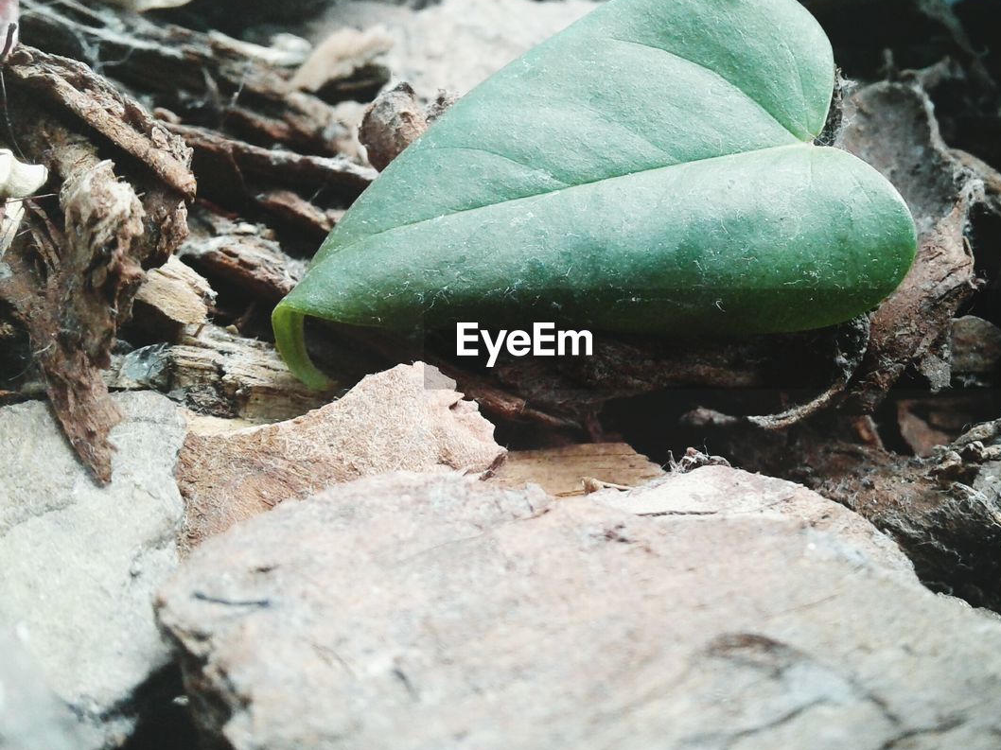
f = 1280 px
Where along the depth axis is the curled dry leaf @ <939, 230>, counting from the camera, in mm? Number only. 151
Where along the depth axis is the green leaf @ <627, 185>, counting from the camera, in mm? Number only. 136
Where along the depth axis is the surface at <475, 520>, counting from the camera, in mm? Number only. 115
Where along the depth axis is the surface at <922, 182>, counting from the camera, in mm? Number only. 161
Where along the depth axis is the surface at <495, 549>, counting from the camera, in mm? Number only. 112
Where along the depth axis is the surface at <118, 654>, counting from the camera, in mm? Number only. 112
